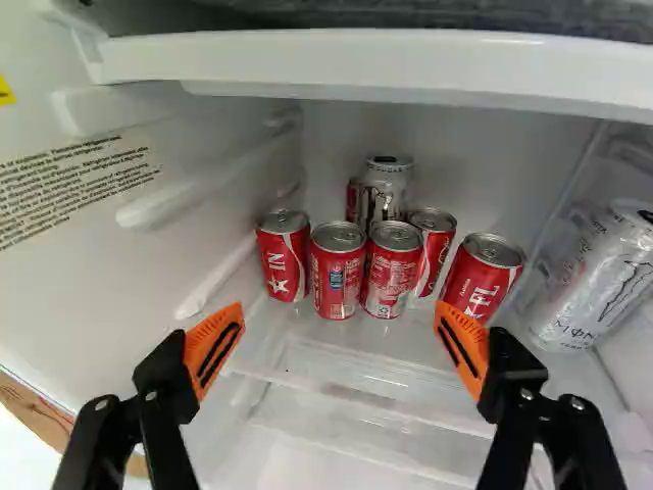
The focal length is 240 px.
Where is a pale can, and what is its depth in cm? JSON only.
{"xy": [284, 229], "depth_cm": 24.3}
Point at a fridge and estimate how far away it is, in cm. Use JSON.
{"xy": [176, 119], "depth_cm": 16.0}
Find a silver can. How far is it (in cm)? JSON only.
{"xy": [584, 303], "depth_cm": 21.1}
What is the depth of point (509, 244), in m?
0.239
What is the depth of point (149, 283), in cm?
16.1
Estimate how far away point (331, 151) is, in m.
0.361
